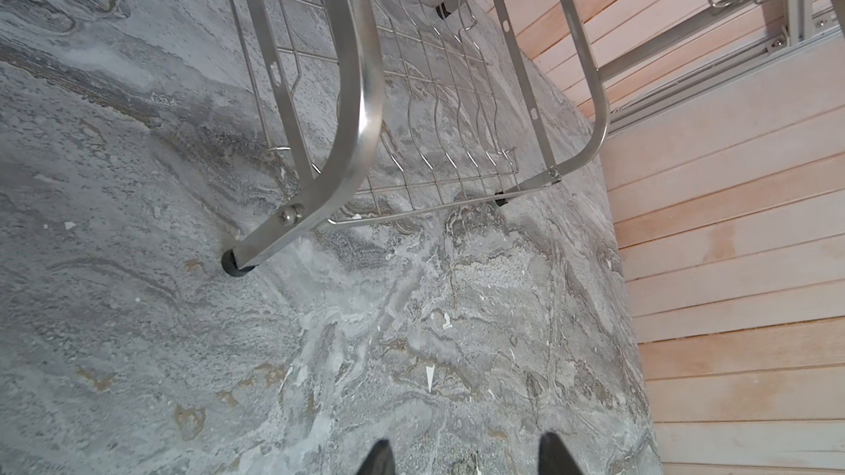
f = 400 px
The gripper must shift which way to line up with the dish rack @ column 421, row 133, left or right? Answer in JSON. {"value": "left"}
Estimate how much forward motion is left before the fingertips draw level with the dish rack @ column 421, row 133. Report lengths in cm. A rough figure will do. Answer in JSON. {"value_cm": 33}
